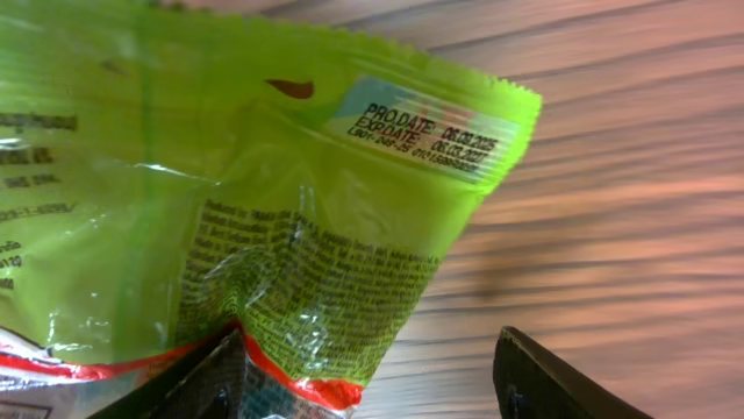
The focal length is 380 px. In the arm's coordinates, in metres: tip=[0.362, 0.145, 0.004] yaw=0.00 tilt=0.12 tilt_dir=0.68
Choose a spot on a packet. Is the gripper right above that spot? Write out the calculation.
Packet: at (254, 163)
Where the gripper would land: (367, 346)
Offset right in the picture ≈ -0.025 m
Offset up in the picture ≈ 0.045 m
Picture right, in the arm's axes = (cos(yaw), sin(yaw)) = (cos(0.00), sin(0.00)) = (1.000, 0.000)
Picture up, in the arm's axes = (-sin(yaw), cos(yaw)) = (0.000, 1.000)
Move = offset right × picture right + offset up × picture up = -0.025 × (1.000, 0.000) + 0.045 × (0.000, 1.000) = (-0.025, 0.045) m
New position = tip + move = (0.362, 0.145) + (-0.025, 0.045) = (0.337, 0.190) m
Distance to move = √((-0.025)² + 0.045²) = 0.051 m
Lined up (within 0.02 m)? 0.051 ≥ 0.02, so no
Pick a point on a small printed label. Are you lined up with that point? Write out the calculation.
Small printed label: at (403, 122)
Where the gripper would land: (367, 346)
Offset right in the picture ≈ 0.008 m
Offset up in the picture ≈ 0.054 m
Picture right, in the arm's axes = (cos(yaw), sin(yaw)) = (cos(0.00), sin(0.00)) = (1.000, 0.000)
Picture up, in the arm's axes = (-sin(yaw), cos(yaw)) = (0.000, 1.000)
Move = offset right × picture right + offset up × picture up = 0.008 × (1.000, 0.000) + 0.054 × (0.000, 1.000) = (0.008, 0.054) m
New position = tip + move = (0.362, 0.145) + (0.008, 0.054) = (0.370, 0.199) m
Distance to move = √(0.008² + 0.054²) = 0.055 m
Lined up (within 0.02 m)? 0.055 ≥ 0.02, so no
